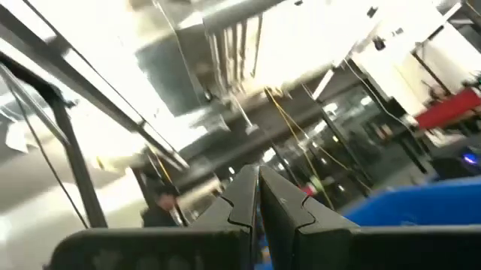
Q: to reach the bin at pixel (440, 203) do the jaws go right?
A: Yes
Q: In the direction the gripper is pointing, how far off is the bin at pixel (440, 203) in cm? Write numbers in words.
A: Twenty-four centimetres
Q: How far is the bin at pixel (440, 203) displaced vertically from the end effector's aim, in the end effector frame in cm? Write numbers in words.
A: Nineteen centimetres down
